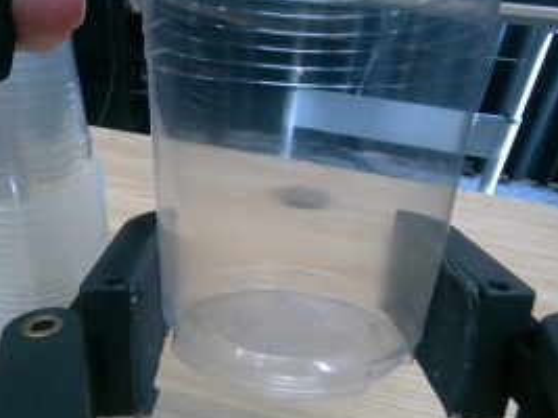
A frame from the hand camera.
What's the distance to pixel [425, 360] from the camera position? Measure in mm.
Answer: 97 mm
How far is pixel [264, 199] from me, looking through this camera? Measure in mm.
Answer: 75 mm
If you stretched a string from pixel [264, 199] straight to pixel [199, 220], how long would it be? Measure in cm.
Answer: 1.2 cm
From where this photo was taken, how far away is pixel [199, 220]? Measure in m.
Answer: 0.079 m
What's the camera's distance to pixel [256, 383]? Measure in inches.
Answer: 3.3 in
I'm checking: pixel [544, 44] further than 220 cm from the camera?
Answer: no
